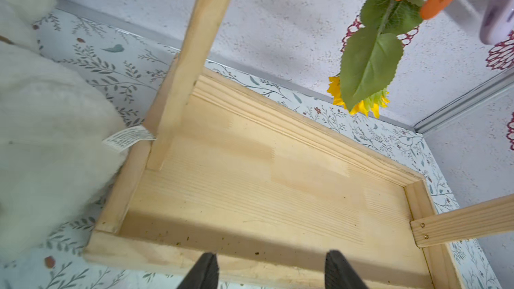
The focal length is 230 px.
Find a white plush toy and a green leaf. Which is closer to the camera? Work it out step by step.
White plush toy: pixel (38, 120), depth ~ 14.2 cm
Green leaf: pixel (371, 56), depth ~ 23.0 cm
Depths: 14.2 < 23.0
Closer: white plush toy
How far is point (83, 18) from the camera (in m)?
0.327
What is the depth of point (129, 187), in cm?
20.4
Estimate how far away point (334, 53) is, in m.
0.520
